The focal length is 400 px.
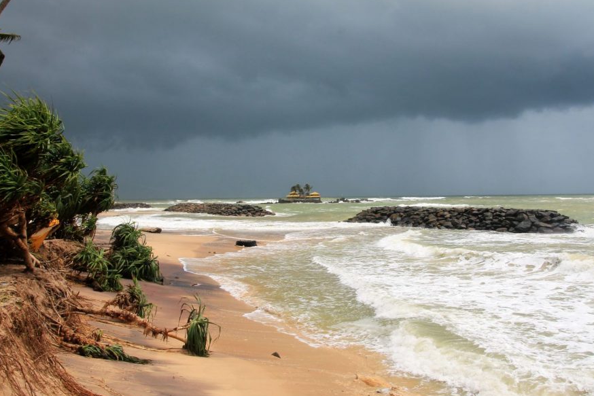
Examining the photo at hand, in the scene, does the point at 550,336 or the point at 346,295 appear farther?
the point at 346,295

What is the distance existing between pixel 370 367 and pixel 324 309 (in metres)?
2.78

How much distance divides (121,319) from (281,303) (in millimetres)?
3675

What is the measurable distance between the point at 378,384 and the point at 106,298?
4794mm

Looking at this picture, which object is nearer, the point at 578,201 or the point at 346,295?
the point at 346,295

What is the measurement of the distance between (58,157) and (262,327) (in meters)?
4.20

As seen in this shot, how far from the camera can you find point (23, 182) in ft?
15.5

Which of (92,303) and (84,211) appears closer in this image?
(92,303)

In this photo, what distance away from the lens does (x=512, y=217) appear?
85.2ft

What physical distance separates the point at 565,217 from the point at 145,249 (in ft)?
83.0

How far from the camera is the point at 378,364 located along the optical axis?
5.40 meters

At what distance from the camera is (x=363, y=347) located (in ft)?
19.8

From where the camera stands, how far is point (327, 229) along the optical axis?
92.3 feet

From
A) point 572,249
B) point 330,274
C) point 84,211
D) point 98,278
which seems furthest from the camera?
point 572,249

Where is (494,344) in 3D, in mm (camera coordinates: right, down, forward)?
(2830, 2103, 5713)

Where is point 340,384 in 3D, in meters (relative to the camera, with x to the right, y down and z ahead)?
(0.51, 2.17, 4.73)

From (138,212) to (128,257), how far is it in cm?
4841

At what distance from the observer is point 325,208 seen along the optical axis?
6043cm

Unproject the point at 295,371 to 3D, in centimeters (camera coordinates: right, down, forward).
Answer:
(-2, 217, 507)

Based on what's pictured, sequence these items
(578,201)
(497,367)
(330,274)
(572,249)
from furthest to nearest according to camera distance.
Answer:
(578,201), (572,249), (330,274), (497,367)

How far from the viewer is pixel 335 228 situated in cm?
2858

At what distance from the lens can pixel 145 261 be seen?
988 cm

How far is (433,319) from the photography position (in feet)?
22.7
